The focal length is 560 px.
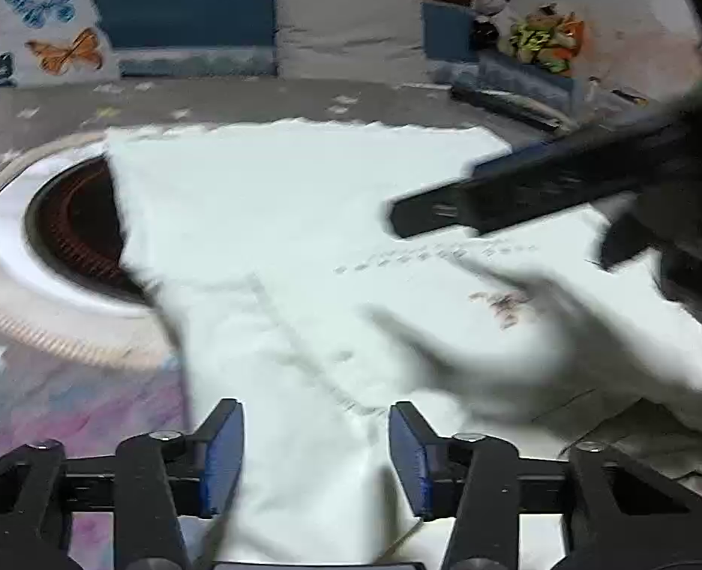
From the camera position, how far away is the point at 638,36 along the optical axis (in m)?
1.694

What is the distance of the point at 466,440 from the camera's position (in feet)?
0.346

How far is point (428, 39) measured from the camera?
211.9cm

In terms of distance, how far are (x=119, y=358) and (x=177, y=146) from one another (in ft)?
0.856

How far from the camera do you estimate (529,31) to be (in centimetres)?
205.3

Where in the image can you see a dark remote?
(508, 103)

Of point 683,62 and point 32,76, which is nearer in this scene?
point 32,76

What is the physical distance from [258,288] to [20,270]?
0.138 meters

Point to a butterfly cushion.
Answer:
(13, 31)

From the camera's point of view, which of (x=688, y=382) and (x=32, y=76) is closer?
(x=688, y=382)

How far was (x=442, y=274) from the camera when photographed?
13.14 inches

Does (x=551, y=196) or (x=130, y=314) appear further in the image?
(x=130, y=314)

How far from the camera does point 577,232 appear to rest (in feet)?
1.373

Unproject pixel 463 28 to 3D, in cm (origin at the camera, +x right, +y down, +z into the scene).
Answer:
(49.1, -108.8, 217.4)

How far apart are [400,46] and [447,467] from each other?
2090 millimetres

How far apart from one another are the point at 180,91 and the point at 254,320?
0.437m

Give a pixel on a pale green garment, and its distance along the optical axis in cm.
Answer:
(328, 232), 35.7 cm

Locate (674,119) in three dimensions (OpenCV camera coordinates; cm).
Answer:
(11.0, -5.5, 16.0)

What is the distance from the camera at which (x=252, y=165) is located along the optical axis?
43.0 cm

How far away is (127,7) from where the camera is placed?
161.4 centimetres
